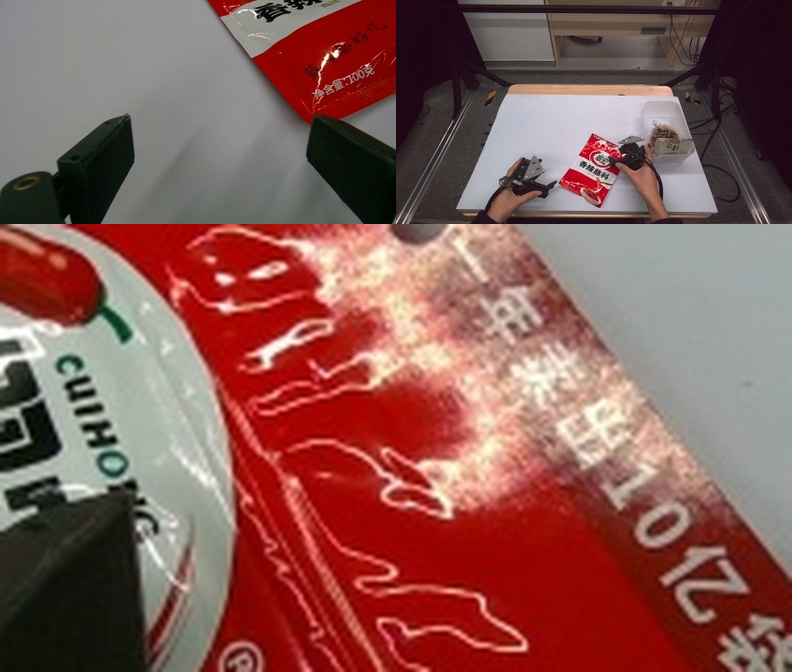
[request] From where this photo was taken, how far away is the packet near (x=250, y=604) in mm? Leave out the unit.
[reply] 102
[request] From where this photo was taken, how far away is pixel (x=545, y=520) in mm? Leave out the unit.
[reply] 99
[request] From where this photo was taken, how far away is pixel (x=412, y=259) in mm? Leave out the unit.
[reply] 115
[request] From where this photo was taken, how far away is pixel (x=188, y=599) in mm? Leave out the unit.
[reply] 103
[request] From where this photo was taken, how far away is pixel (x=727, y=524) in mm? Leave out the unit.
[reply] 92
